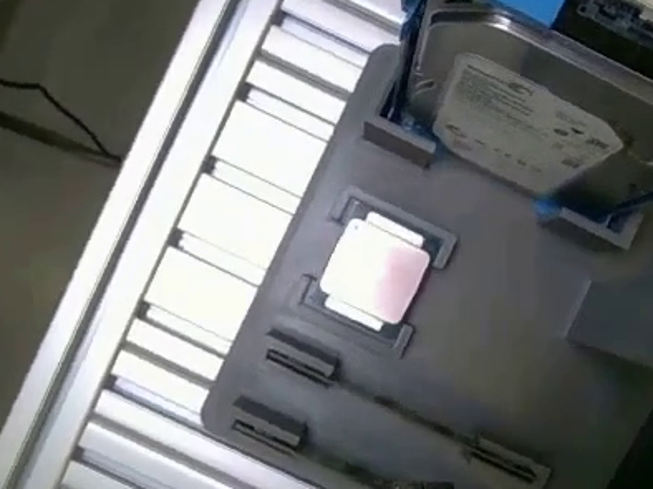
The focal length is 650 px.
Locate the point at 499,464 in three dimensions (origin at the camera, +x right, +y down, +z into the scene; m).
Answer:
(0.081, 0.103, 0.291)

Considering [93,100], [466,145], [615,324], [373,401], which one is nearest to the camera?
[615,324]

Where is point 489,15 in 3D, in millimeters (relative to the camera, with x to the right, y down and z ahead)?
(43, -60, 173)

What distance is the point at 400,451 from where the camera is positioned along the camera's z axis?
30.8 cm

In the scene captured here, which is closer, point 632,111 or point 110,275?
point 632,111

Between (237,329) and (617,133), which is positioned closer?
(617,133)

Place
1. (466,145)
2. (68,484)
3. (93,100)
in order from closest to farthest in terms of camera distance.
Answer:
(466,145) < (68,484) < (93,100)

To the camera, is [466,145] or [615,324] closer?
[615,324]

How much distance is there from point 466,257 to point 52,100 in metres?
1.097

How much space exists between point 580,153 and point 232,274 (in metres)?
0.177

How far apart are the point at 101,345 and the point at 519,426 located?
0.211m

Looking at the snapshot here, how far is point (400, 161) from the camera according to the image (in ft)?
1.034

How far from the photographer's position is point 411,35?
0.210 metres

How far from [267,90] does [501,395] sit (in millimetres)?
188

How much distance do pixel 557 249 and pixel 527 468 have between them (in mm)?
104

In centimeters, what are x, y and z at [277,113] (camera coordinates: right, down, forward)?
(-2.4, -6.4, 33.3)

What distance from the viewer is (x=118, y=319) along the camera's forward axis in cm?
33.3

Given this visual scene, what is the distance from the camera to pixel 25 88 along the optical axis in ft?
4.034

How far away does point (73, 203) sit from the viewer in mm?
1218

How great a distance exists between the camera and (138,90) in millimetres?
1209

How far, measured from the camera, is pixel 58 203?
4.008ft

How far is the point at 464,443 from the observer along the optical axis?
0.303 m
